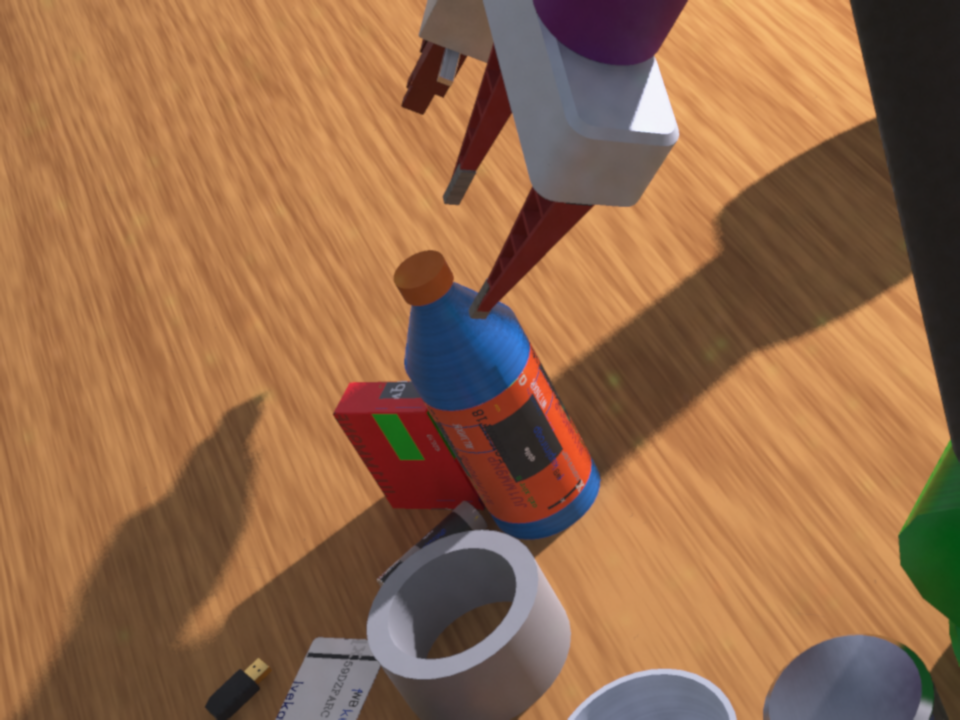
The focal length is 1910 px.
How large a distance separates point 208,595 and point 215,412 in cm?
17.7

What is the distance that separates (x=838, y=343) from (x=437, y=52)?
11.86 inches

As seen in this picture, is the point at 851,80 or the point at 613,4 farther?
the point at 851,80

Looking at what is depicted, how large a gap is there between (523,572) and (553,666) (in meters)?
0.053

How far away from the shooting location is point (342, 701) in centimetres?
108.0

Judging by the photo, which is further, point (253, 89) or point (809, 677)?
point (253, 89)

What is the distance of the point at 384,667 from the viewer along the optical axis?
3.341 ft

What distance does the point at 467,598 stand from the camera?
3.562ft

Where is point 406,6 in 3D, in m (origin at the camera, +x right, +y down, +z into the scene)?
(-0.063, -0.305, 1.645)

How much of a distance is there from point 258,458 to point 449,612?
0.789ft

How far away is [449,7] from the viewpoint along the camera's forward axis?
1119 mm

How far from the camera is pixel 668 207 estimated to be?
1290 millimetres

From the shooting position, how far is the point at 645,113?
80.2 centimetres

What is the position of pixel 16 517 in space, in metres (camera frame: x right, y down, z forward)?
(-0.325, 0.110, 1.336)

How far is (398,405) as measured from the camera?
3.637 ft

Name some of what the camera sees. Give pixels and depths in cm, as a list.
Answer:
- plug (237, 690): 110.8 cm

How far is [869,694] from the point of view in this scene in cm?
80.3

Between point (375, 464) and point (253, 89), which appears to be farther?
point (253, 89)
